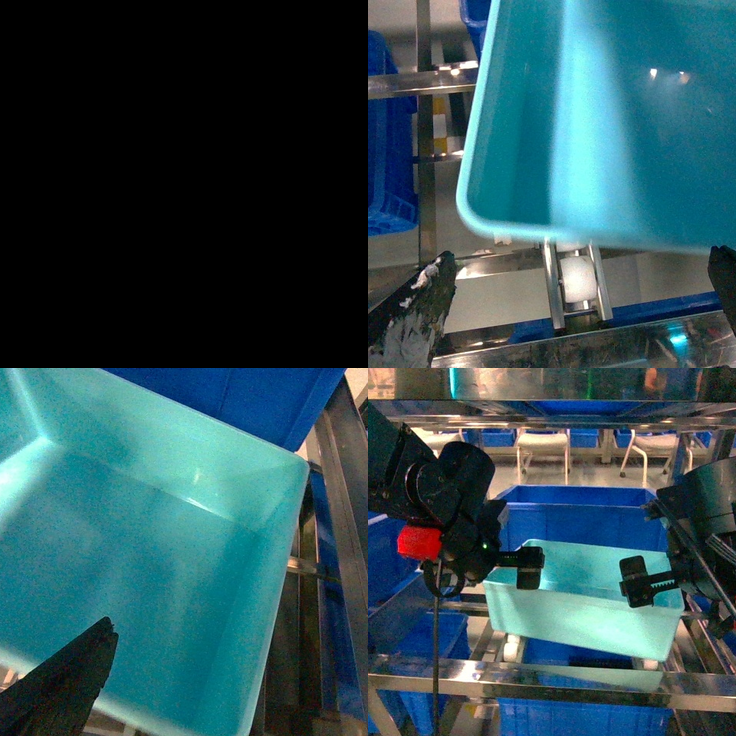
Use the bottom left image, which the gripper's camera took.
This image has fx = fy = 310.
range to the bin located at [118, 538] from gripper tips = 0.232 metres
